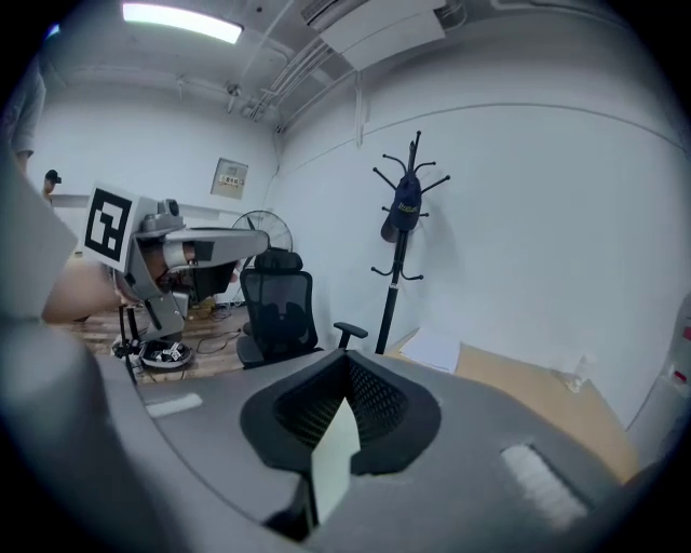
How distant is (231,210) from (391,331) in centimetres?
252.8

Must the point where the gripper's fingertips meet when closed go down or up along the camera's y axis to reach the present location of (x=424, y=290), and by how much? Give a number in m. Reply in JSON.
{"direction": "down", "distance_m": 0.049}

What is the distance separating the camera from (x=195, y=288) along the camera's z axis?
0.160 m

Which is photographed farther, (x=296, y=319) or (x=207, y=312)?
(x=207, y=312)

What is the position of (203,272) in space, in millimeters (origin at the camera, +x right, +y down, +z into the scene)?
(-171, 2, 161)

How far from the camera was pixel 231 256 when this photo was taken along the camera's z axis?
0.144 meters

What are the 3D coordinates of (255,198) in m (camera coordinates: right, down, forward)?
(-1.378, -1.123, 2.205)

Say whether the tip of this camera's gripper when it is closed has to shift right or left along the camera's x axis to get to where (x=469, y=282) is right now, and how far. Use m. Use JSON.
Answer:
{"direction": "right", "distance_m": 0.613}

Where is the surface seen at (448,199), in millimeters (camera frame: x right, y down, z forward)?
(553, -386, 750)

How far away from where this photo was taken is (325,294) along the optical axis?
1392 millimetres

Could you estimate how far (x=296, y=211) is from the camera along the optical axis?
178.1 centimetres

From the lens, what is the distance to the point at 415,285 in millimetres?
883

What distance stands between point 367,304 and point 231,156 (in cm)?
270.4

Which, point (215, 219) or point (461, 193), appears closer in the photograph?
point (461, 193)

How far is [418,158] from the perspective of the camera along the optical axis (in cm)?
84.9

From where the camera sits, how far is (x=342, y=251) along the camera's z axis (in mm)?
1269

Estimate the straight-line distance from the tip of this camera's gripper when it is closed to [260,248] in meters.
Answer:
0.131

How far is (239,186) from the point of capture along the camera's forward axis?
1.998 m

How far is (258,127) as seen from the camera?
1.901 m

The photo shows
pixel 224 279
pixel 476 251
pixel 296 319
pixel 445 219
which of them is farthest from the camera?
pixel 296 319

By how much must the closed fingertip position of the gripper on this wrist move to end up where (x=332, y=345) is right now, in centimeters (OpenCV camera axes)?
(-10.7, 57.9, 122.3)

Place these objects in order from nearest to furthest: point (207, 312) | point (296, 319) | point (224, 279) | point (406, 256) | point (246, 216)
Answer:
point (224, 279)
point (406, 256)
point (296, 319)
point (246, 216)
point (207, 312)

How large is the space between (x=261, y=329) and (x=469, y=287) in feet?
3.775

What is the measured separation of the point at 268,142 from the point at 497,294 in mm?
3279

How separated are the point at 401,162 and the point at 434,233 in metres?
0.421

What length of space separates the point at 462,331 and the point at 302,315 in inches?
38.11

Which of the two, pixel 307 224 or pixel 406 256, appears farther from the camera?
pixel 307 224
